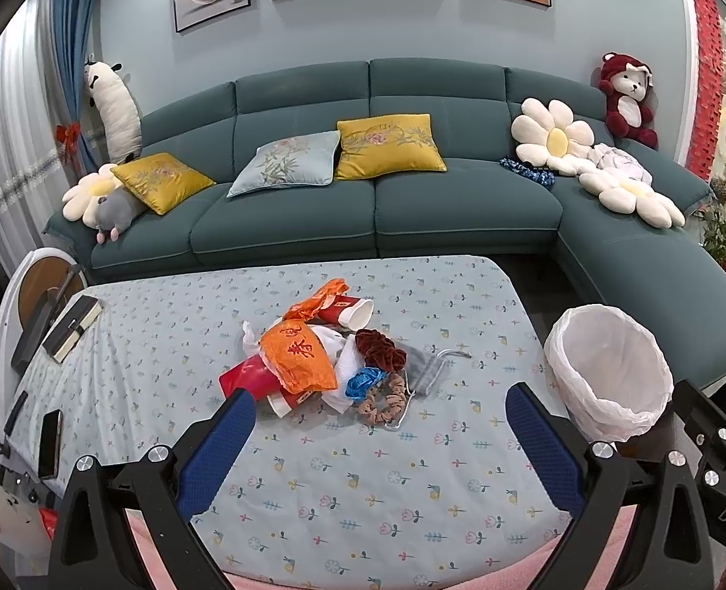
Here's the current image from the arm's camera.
Out of the orange bag at x=299, y=355 and the teal corner sofa at x=377, y=212, which one is the farther away?
The teal corner sofa.
How far off is the grey pouch at x=425, y=366 from whoever took this picture?
43.5 cm.
Is the paper cup at x=354, y=312 more distant from the camera than 100 cm?
No.
